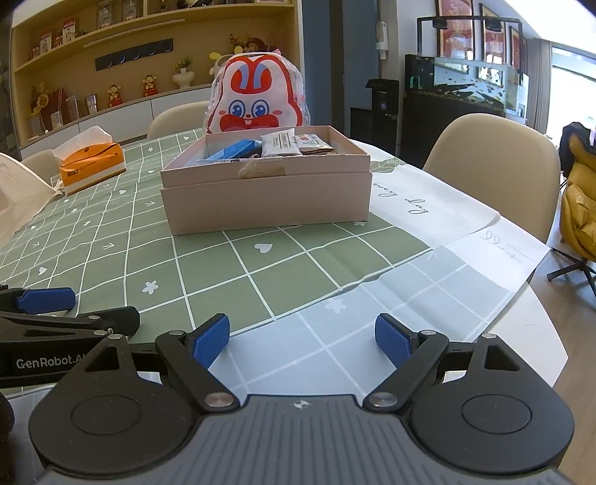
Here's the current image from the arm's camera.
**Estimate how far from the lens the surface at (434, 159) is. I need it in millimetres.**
roughly 679 mm

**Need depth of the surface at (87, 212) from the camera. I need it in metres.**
roughly 0.337 m

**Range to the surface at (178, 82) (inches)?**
roughly 49.8 in

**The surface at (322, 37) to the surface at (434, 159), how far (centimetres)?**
roughly 282.2 cm

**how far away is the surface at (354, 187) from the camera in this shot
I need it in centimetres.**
roughly 25.2 cm

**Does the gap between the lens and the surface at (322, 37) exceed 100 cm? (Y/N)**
Y

